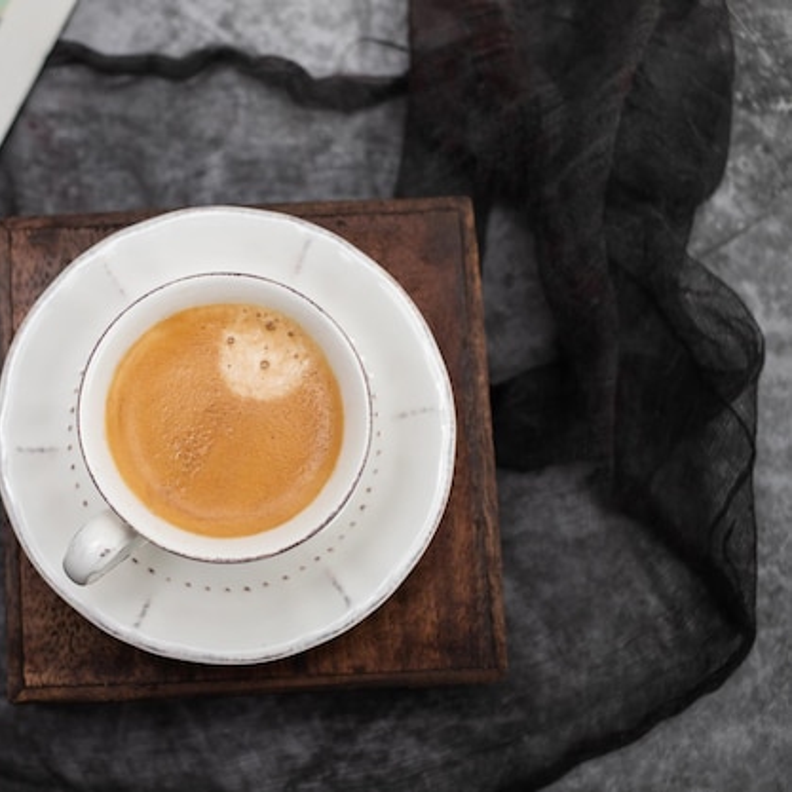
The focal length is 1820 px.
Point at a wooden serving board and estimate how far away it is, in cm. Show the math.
Location: (433, 589)
Endpoints: (114, 699), (479, 274)
Apparent size = √((479 − 114)² + (699 − 274)²) = 560 px
True size ≈ 18.3 cm
Distance = focal length × true size ÷ apparent size = 1820 × 18.3 ÷ 560 = 59.5 cm
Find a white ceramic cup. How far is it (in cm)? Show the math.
Location: (120, 496)
Endpoints: (67, 572), (325, 314)
Apparent size = √((325 − 67)² + (572 − 314)²) = 365 px
True size ≈ 10.7 cm
Distance = focal length × true size ÷ apparent size = 1820 × 10.7 ÷ 365 = 53.4 cm
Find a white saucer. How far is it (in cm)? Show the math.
Location: (251, 587)
Endpoints: (27, 318), (418, 557)
Apparent size = √((418 − 27)² + (557 − 318)²) = 458 px
True size ≈ 14.1 cm
Distance = focal length × true size ÷ apparent size = 1820 × 14.1 ÷ 458 = 56.0 cm
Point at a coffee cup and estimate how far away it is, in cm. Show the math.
Location: (219, 424)
Endpoints: (67, 568), (329, 318)
Apparent size = √((329 − 67)² + (568 − 318)²) = 362 px
True size ≈ 10.8 cm
Distance = focal length × true size ÷ apparent size = 1820 × 10.8 ÷ 362 = 54.3 cm
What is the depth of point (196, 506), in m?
0.541
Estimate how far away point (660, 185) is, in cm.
64.9
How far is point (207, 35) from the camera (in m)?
0.698
